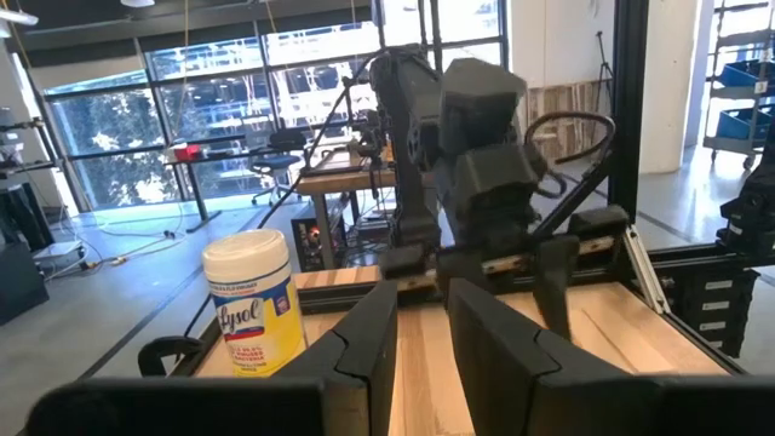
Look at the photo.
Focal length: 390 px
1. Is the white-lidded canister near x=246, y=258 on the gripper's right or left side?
left
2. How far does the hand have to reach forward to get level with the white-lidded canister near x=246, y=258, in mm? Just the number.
327
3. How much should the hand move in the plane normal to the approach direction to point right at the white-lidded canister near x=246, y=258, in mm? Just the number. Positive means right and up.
[-183, -145]
